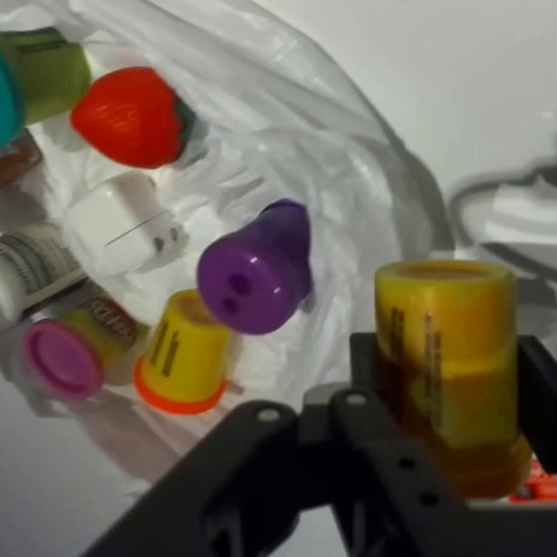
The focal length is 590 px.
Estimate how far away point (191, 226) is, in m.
0.315
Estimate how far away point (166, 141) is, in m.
0.262
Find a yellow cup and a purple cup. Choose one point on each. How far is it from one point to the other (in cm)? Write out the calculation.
Yellow cup: at (182, 365), depth: about 31.0 cm
Purple cup: at (253, 265), depth: about 23.7 cm
Gap across the image: about 6.9 cm
Depth gap = 31.0 - 23.7 = 7.3 cm
Total distance = sqrt(gap across the image^2 + depth gap^2) = sqrt(6.9^2 + 7.3^2) = 10.0 cm
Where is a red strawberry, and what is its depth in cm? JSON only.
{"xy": [125, 118], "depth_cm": 25.2}
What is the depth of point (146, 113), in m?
0.252
